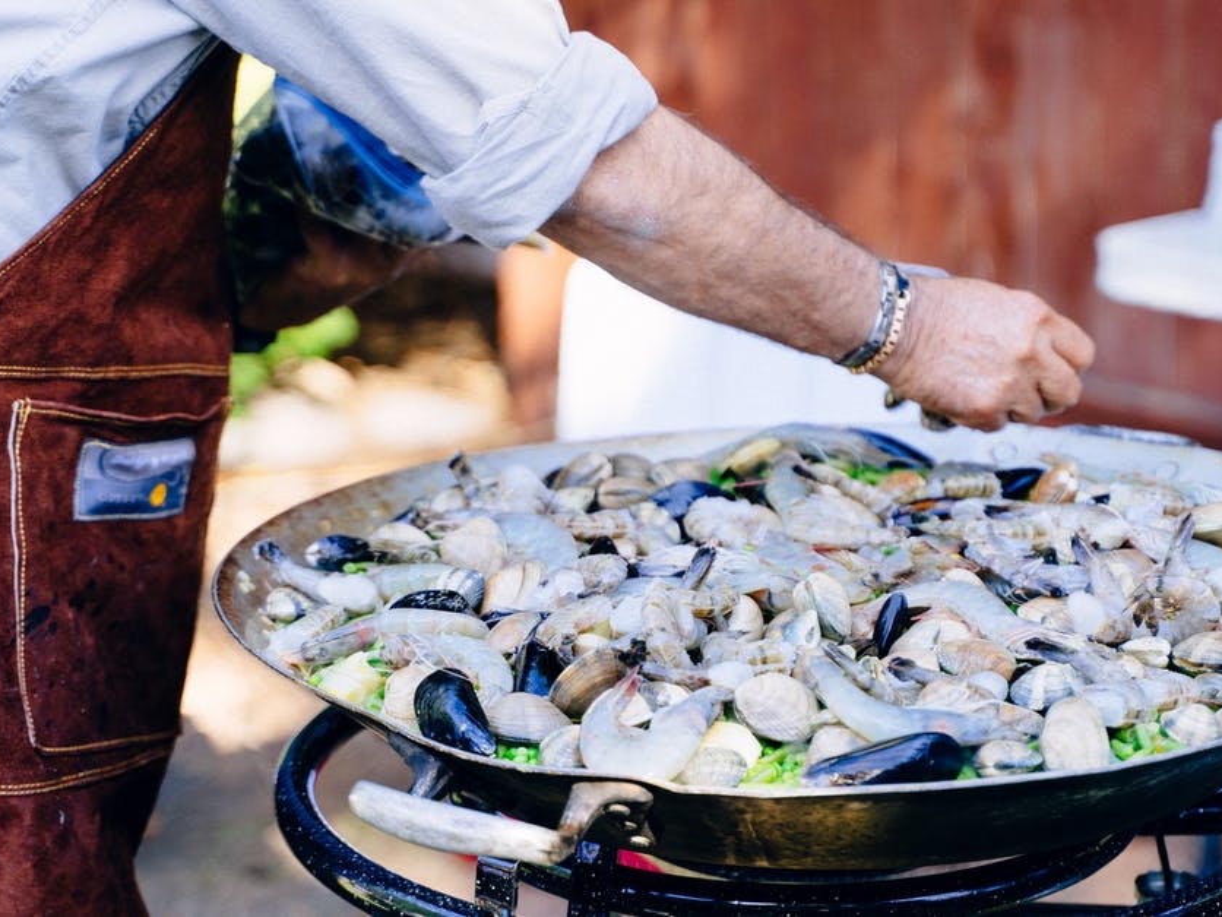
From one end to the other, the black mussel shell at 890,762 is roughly 0.08 m.
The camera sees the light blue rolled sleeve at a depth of 1.28 m.
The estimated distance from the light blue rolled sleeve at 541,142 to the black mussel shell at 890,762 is 0.39 m.
